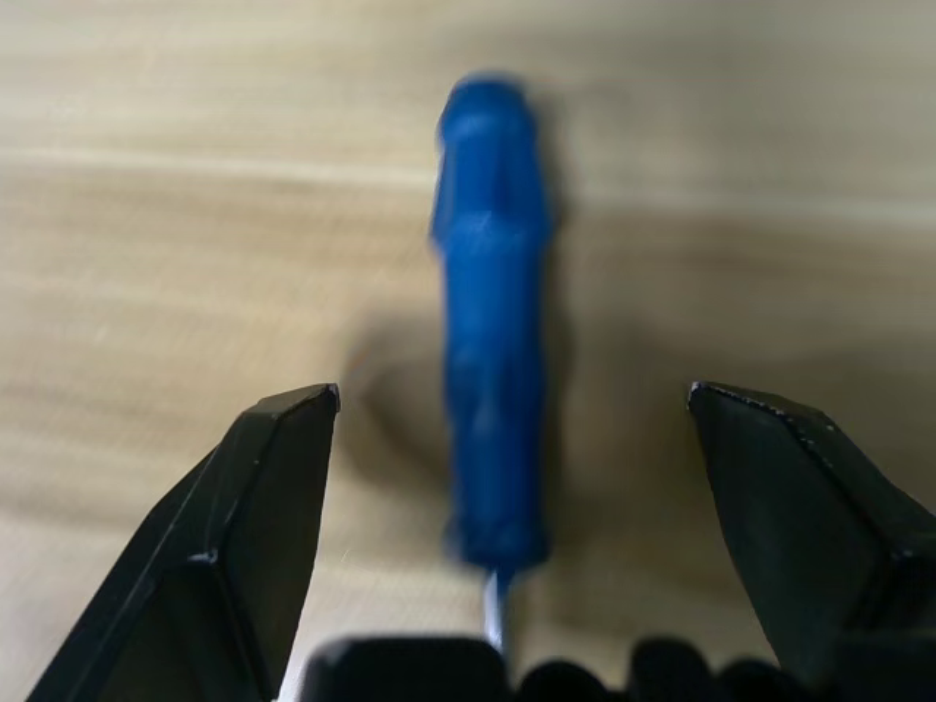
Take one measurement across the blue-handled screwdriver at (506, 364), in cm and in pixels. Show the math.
Real size ≈ 1.7 cm
Opposite edges: (445, 364), (543, 364)
Apparent size = 543 - 445 = 98 px
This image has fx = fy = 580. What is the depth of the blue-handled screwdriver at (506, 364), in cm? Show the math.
Depth = focal length · real size / apparent size = 580 · 1.7 / 98 = 10.1 cm
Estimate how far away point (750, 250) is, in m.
0.112
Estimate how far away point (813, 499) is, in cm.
7.0
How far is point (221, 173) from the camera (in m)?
0.129
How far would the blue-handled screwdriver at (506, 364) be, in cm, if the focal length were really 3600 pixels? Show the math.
Depth = focal length · real size / apparent size = 3600 · 1.7 / 98 = 62.4 cm
